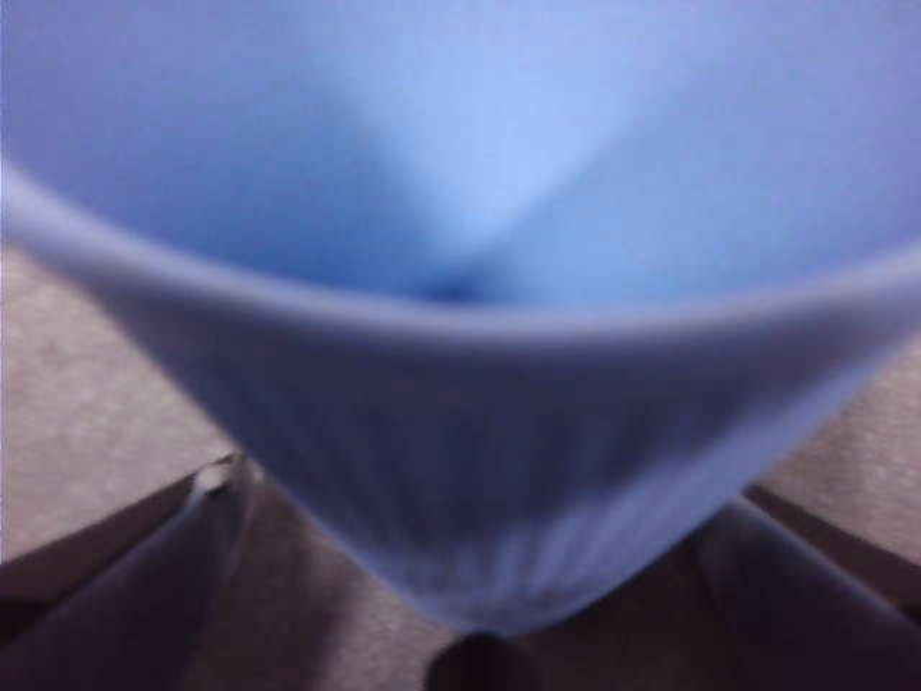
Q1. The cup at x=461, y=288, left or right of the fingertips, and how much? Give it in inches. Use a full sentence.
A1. To be in line with the cup at x=461, y=288, the fingertips should slide 0.1 inches to the left.

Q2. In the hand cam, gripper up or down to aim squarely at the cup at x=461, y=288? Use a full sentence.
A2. For the jaws to point directly at the cup at x=461, y=288, the camera frame direction is up.

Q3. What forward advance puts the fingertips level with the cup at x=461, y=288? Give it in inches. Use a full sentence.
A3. The cup at x=461, y=288 lies ahead of the gripper tips, along the gripper axis, by 1.1 inches.

